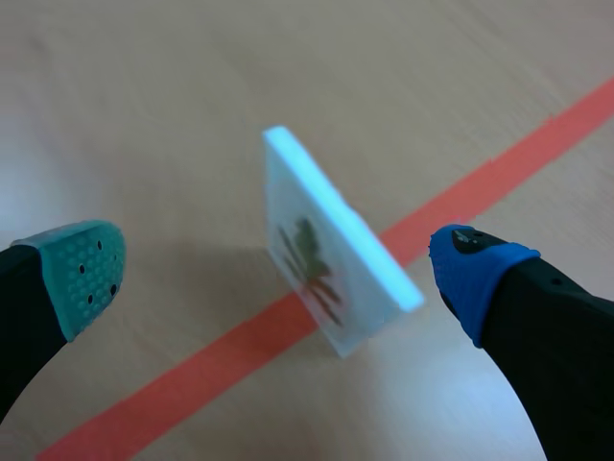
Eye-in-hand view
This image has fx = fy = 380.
I need the actual distance from pixel (x=190, y=414) to pixel (x=25, y=54), not the on-screen one.
(A) 39.1 cm
(B) 13.8 cm
(C) 65.8 cm
(D) 23.2 cm
(D) 23.2 cm

I need the actual distance from pixel (x=108, y=162) to pixel (x=62, y=179), not the on-screen one.
(A) 19.1 cm
(B) 9.5 cm
(C) 4.8 cm
(D) 2.4 cm
(D) 2.4 cm

I need the actual distance from pixel (x=318, y=309) to pixel (x=191, y=36), not the on-screen one.
(A) 86.5 cm
(B) 9.1 cm
(C) 40.9 cm
(D) 19.3 cm
(D) 19.3 cm

If I'm looking through this camera, how far away is pixel (x=32, y=400)?
(A) 8.6 cm
(B) 15.1 cm
(B) 15.1 cm

is pixel (x=318, y=309) more distant from the lens than pixel (x=25, y=54)
(A) No
(B) Yes
(A) No

I'd like the distance from the camera to pixel (x=108, y=162).
(A) 119.3 cm
(B) 65.5 cm
(C) 36.0 cm
(D) 19.8 cm
(D) 19.8 cm

Is pixel (x=190, y=414) or pixel (x=191, y=36) the nearer one?
(A) pixel (x=191, y=36)
(B) pixel (x=190, y=414)
(B) pixel (x=190, y=414)

Could you estimate how far pixel (x=62, y=179) is from the camera?
(A) 33.2 cm
(B) 19.2 cm
(C) 11.1 cm
(B) 19.2 cm

